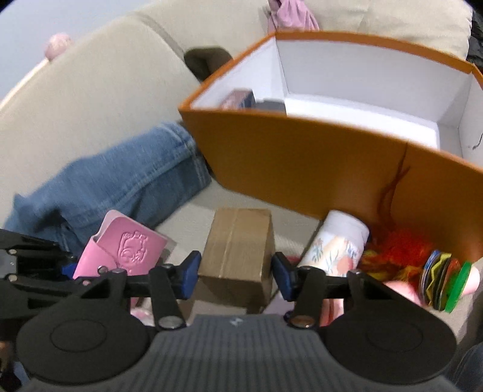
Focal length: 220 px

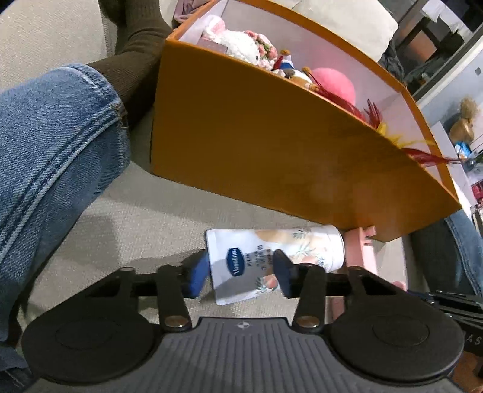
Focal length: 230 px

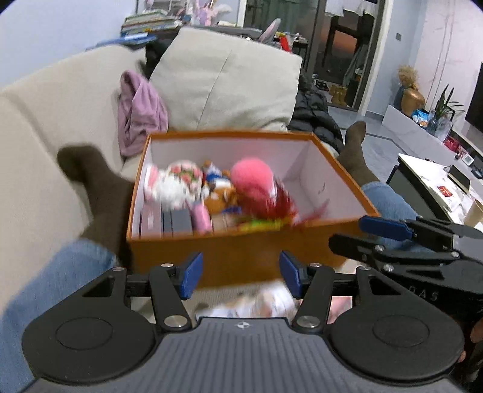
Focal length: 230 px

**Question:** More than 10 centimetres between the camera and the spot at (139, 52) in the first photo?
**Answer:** yes

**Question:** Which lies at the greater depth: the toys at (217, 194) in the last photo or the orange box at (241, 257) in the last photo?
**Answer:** the toys

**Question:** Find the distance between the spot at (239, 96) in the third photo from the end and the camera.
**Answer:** 21.1 centimetres

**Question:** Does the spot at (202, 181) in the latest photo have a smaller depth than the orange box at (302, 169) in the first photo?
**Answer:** no

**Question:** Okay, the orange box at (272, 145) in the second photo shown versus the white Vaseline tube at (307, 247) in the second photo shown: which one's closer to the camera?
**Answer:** the orange box

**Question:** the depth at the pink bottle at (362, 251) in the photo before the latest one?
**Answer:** 19.5 centimetres

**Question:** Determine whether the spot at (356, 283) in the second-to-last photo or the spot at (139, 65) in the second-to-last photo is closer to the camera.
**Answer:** the spot at (356, 283) in the second-to-last photo

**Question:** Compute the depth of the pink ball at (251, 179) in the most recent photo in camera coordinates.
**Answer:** 36.1 centimetres

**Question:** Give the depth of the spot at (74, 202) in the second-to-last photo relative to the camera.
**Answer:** 11.2 centimetres

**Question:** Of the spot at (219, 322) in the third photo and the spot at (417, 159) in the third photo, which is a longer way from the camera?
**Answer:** the spot at (417, 159) in the third photo

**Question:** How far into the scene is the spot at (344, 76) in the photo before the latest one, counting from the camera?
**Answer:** 24.5 centimetres

